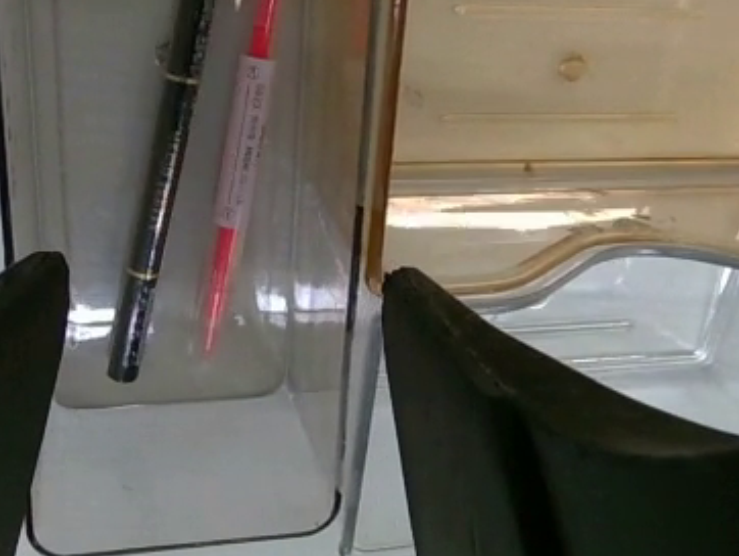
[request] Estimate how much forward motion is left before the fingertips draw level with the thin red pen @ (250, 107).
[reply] Approximately 77 mm.
